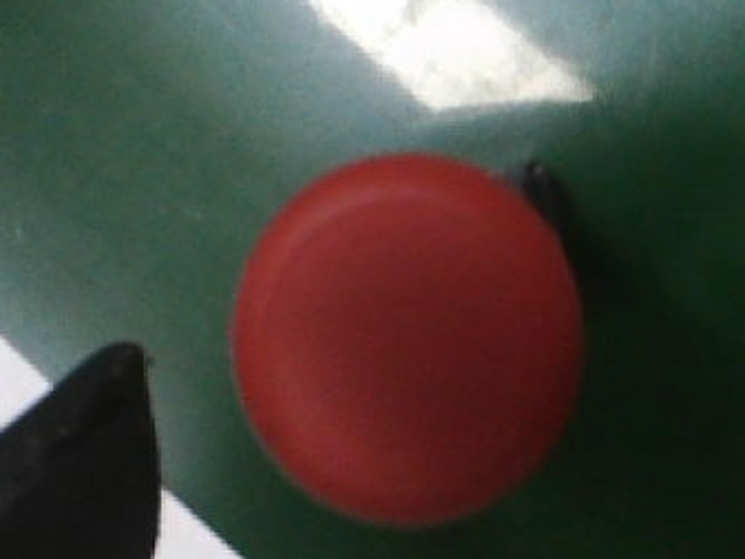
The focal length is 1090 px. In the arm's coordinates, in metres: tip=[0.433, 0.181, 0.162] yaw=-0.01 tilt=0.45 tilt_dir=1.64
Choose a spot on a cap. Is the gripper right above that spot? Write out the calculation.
Cap: pixel (407, 339)
Going straight down, the gripper lands at: (500, 425)
Gap right in the picture ≈ -0.008 m
Gap up in the picture ≈ 0.011 m
Picture right, in the arm's axes = (cos(yaw), sin(yaw)) = (cos(-0.01), sin(-0.01)) = (1.000, -0.010)
Picture up, in the arm's axes = (-sin(yaw), cos(yaw)) = (0.010, 1.000)
Move = gap right × picture right + gap up × picture up = -0.008 × (1.000, -0.010) + 0.011 × (0.010, 1.000) = (-0.008, 0.011) m
Goal = tip + move = (0.433, 0.181) + (-0.008, 0.011) = (0.425, 0.192) m
Distance to move = √((-0.008)² + 0.011²) = 0.014 m
Lined up (within 0.02 m)? 0.014 < 0.02, so yes
